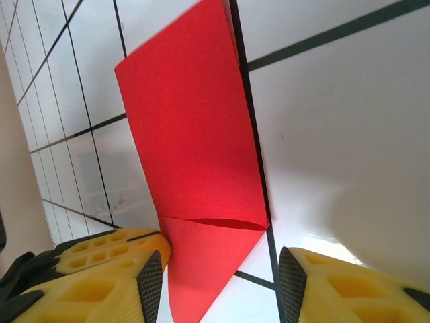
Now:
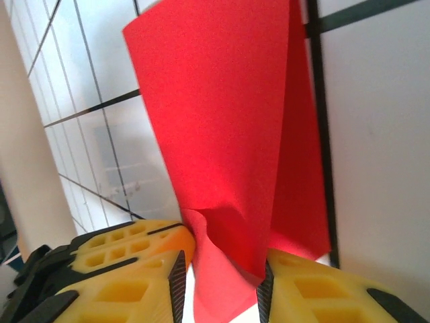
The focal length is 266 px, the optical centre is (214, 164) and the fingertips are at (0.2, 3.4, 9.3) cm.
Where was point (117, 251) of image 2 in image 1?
[98, 255]
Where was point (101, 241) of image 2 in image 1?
[84, 247]
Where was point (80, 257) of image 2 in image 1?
[63, 260]
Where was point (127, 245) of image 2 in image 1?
[107, 250]
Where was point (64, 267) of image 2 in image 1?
[47, 269]
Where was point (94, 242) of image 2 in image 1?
[77, 248]
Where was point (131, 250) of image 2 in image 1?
[111, 254]
